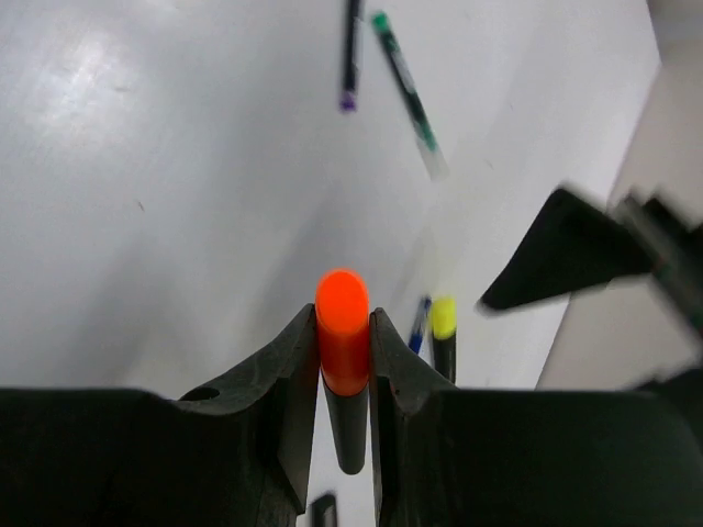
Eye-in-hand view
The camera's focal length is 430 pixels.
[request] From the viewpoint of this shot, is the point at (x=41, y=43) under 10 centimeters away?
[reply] Nope.
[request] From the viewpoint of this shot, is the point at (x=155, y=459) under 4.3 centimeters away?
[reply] Yep.
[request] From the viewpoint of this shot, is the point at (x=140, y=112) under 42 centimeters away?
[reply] Yep.
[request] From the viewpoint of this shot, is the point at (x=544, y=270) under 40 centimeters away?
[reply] Yep.
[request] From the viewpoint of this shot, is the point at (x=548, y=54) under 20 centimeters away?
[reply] Nope.
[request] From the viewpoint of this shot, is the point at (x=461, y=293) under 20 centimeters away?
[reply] Nope.
